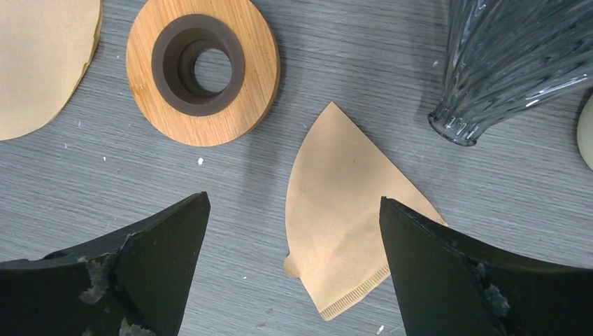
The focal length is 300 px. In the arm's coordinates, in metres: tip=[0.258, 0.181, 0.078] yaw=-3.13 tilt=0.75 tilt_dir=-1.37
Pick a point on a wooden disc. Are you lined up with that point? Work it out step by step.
Wooden disc: pixel (212, 129)
Spot straight below the gripper: (310, 179)
Gap right in the picture ≈ -0.060 m
Gap up in the picture ≈ 0.035 m
Picture right, in the arm's axes = (cos(yaw), sin(yaw)) = (cos(-3.13), sin(-3.13)) = (-1.000, -0.012)
Picture up, in the arm's axes = (-sin(yaw), cos(yaw)) = (0.012, -1.000)
Move = gap right × picture right + gap up × picture up = -0.060 × (-1.000, -0.012) + 0.035 × (0.012, -1.000) = (0.060, -0.034) m
Goal = tip + move = (0.258, 0.181) + (0.060, -0.034) = (0.318, 0.147) m
Distance to move = √(0.060² + (-0.034)²) = 0.069 m
Lined up (within 0.02 m)? 0.069 ≥ 0.02, so no
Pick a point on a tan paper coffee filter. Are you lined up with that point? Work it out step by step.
Tan paper coffee filter: pixel (345, 174)
Spot straight below the gripper: (310, 179)
Gap right in the picture ≈ 0.024 m
Gap up in the picture ≈ 0.004 m
Picture right, in the arm's axes = (cos(yaw), sin(yaw)) = (cos(-3.13), sin(-3.13)) = (-1.000, -0.012)
Picture up, in the arm's axes = (-sin(yaw), cos(yaw)) = (0.012, -1.000)
Move = gap right × picture right + gap up × picture up = 0.024 × (-1.000, -0.012) + 0.004 × (0.012, -1.000) = (-0.024, -0.004) m
Goal = tip + move = (0.258, 0.181) + (-0.024, -0.004) = (0.234, 0.177) m
Distance to move = √((-0.024)² + (-0.004)²) = 0.024 m
Lined up (within 0.02 m)? 0.024 ≥ 0.02, so no
